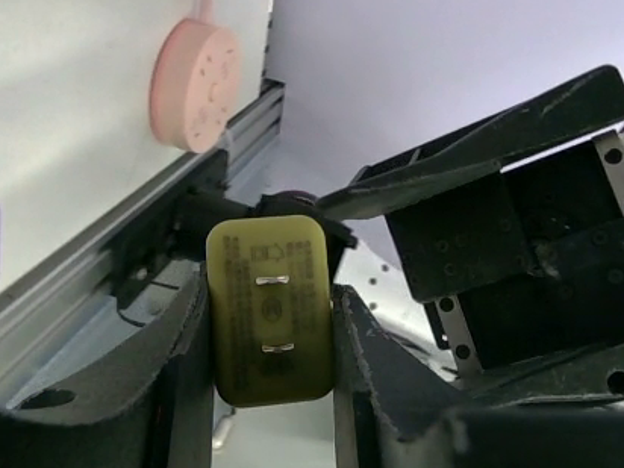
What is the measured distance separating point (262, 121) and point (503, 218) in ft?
1.723

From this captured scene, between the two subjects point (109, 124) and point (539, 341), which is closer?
point (539, 341)

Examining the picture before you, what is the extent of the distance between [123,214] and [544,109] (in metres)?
0.325

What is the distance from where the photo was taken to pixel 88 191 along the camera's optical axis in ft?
1.274

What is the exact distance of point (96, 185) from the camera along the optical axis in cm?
39.5

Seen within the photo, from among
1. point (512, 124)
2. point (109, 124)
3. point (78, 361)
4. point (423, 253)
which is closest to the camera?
point (512, 124)

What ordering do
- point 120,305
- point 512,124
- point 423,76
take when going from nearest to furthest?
point 512,124 → point 120,305 → point 423,76

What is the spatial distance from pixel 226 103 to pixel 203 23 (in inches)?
2.90

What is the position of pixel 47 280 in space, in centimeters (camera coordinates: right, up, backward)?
(-16.6, -2.9, -36.9)

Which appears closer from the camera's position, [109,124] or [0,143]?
[0,143]

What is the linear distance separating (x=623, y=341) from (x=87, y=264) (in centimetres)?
33.8

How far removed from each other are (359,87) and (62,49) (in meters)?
0.454

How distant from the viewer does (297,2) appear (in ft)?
2.271

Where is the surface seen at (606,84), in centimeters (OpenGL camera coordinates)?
(10.3, 5.2, -20.6)

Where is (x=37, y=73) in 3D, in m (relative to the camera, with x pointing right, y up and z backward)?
(-0.143, 0.084, -0.303)

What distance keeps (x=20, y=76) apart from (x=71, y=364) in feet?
0.716

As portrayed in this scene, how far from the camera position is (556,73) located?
0.651 meters

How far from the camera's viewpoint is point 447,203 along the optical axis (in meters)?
0.228

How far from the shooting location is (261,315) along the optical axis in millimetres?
115

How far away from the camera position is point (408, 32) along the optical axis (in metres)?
0.674

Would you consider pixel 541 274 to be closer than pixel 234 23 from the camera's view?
Yes

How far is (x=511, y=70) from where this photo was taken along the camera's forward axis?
663mm

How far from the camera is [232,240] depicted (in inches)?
5.04
